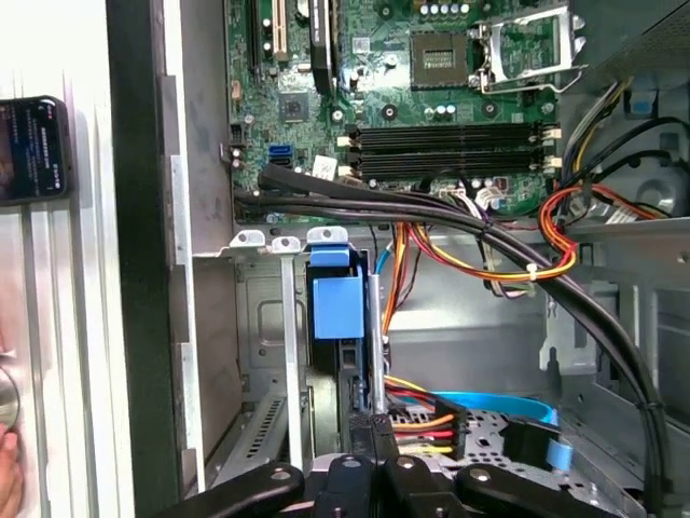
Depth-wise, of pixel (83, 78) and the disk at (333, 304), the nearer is the disk at (333, 304).
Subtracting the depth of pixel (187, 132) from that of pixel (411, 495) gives -14.9 centimeters.
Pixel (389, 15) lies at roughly 31.8 centimeters from the camera.
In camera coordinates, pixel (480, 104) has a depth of 31.8 centimeters.
